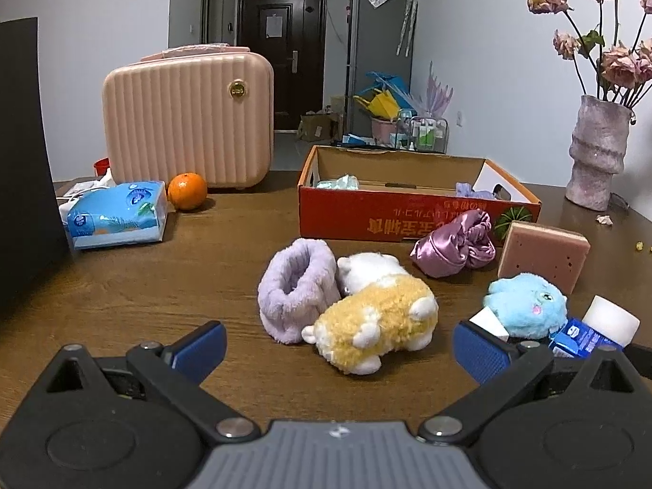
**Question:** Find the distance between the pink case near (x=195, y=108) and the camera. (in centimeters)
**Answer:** 51.8 centimeters

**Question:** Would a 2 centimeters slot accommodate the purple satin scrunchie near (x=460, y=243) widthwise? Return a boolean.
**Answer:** false

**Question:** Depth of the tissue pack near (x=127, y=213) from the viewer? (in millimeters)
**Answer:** 402 millimeters

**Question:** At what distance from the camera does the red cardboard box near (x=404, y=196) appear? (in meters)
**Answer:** 0.430 meters

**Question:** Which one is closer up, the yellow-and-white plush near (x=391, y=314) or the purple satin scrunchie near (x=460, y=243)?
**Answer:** the yellow-and-white plush

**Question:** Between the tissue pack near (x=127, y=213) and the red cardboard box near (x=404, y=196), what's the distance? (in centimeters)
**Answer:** 35.6 centimeters

